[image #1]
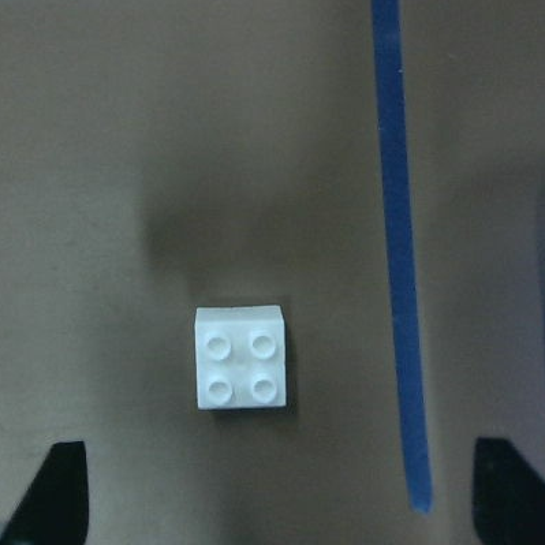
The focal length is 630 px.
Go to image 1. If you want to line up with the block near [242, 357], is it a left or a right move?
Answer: left
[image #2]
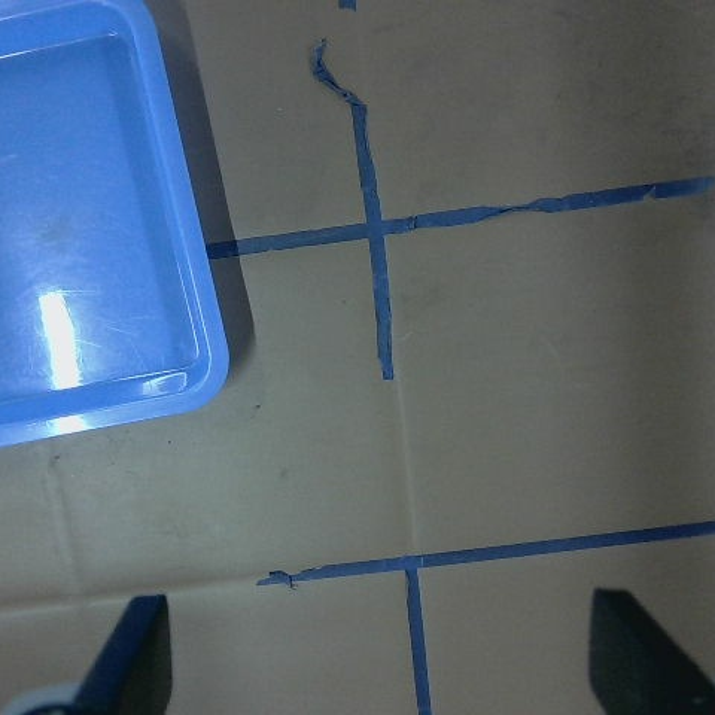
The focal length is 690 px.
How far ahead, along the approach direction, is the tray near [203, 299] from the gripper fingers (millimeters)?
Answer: 283 millimetres
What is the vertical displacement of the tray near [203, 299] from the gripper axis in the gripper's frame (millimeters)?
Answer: up by 64 millimetres
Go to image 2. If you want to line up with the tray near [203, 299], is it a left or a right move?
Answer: left
